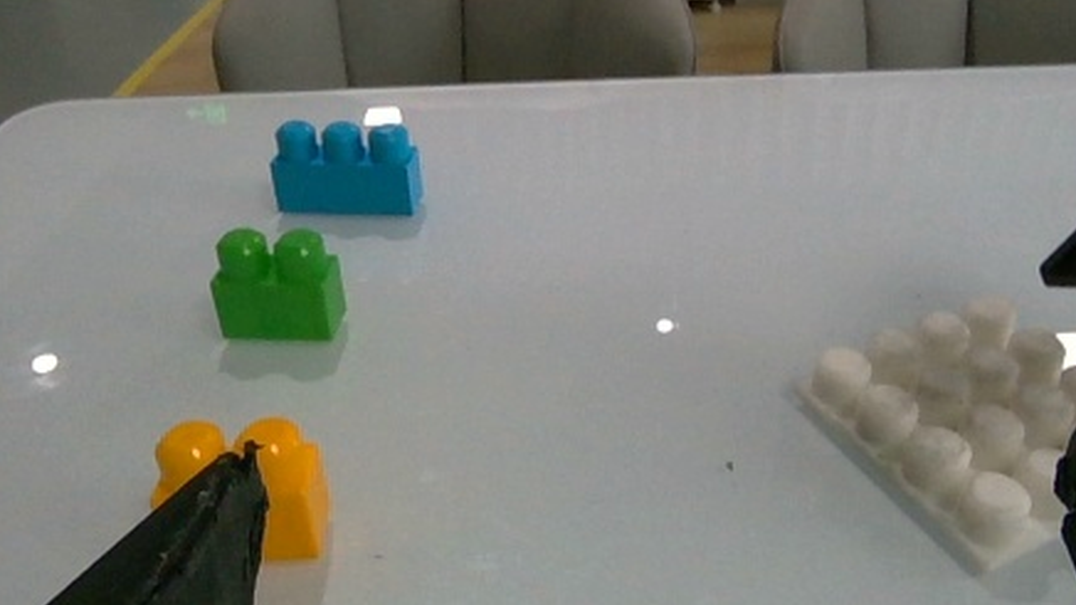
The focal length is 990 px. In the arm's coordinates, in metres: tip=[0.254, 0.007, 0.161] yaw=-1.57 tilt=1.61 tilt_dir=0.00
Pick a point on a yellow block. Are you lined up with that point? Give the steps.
Yellow block: at (297, 509)
Going straight down, the gripper lands: below the picture
Gap right in the picture ≈ -0.104 m
Gap up in the picture ≈ 0.222 m
Picture right, in the arm's axes = (cos(yaw), sin(yaw)) = (cos(-1.57), sin(-1.57)) = (0.001, -1.000)
Picture up, in the arm's axes = (-sin(yaw), cos(yaw)) = (1.000, 0.001)
Move = gap right * picture right + gap up * picture up = -0.104 * (0.001, -1.000) + 0.222 * (1.000, 0.001) = (0.222, 0.104) m
Target = tip + move = (0.254, 0.007) + (0.222, 0.104) = (0.476, 0.111) m
Length of the move = sqrt(0.222^2 + 0.104^2) = 0.245 m
Lined up (within 0.02 m)? 0.245 >= 0.02, so no
